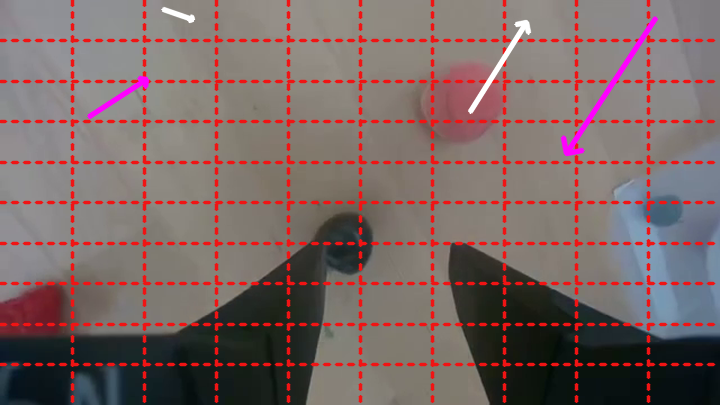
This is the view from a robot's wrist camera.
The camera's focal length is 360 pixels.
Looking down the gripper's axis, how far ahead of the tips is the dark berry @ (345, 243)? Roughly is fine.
Estimated 4 centimeters.
